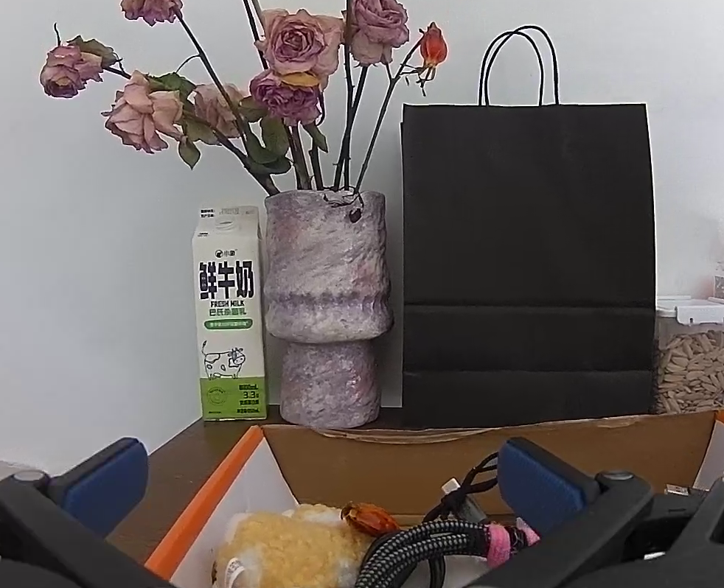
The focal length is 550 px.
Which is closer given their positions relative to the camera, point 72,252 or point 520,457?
point 520,457

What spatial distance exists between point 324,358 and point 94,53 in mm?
408

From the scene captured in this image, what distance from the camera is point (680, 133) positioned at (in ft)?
1.911

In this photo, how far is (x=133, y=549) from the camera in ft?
1.009

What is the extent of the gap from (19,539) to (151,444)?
27.99 inches

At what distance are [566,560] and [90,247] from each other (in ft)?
2.520

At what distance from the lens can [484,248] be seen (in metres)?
0.528

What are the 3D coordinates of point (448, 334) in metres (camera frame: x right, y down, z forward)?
(0.085, 0.040, 0.533)

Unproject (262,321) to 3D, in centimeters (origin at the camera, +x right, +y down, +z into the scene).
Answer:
(-10.7, 3.0, 58.8)

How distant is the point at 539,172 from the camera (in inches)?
20.35

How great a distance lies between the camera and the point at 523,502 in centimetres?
12.1

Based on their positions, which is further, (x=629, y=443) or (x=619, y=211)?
(x=619, y=211)

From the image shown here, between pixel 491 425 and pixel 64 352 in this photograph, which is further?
pixel 64 352

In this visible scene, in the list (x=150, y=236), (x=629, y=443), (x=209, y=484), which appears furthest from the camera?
(x=150, y=236)

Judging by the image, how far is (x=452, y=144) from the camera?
53.2cm

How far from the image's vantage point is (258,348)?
1.928ft

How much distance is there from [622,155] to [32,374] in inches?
33.58

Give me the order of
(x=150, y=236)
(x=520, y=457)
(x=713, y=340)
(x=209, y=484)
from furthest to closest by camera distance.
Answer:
1. (x=150, y=236)
2. (x=713, y=340)
3. (x=209, y=484)
4. (x=520, y=457)

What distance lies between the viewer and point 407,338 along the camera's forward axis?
1.764 feet

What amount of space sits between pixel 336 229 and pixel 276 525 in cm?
36.8

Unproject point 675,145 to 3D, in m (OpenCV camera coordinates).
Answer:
(0.390, -0.184, 0.585)

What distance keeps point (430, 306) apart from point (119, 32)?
0.584m

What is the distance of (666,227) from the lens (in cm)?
59.6
